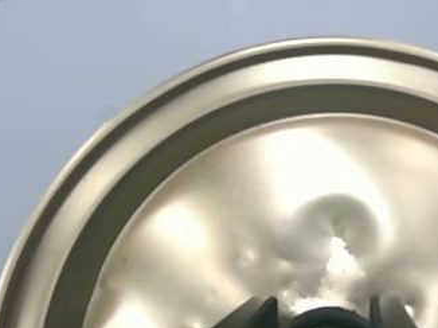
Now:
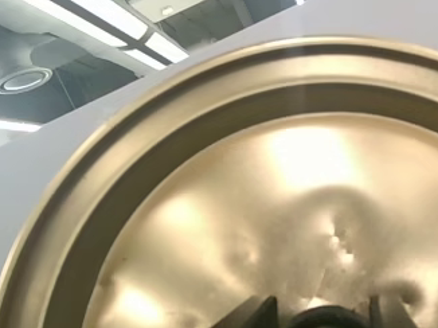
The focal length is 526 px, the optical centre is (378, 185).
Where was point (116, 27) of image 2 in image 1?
out of view
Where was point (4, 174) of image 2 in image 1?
out of view
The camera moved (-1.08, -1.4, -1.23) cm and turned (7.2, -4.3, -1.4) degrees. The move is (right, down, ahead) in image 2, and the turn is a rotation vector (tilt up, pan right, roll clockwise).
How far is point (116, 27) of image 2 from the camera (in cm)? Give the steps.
Same point in image 1: out of view, so can't triangulate
Depth by eye ≈ 209.9 cm
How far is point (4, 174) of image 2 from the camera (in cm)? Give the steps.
Same point in image 1: out of view, so can't triangulate
Depth by eye ≈ 31.2 cm
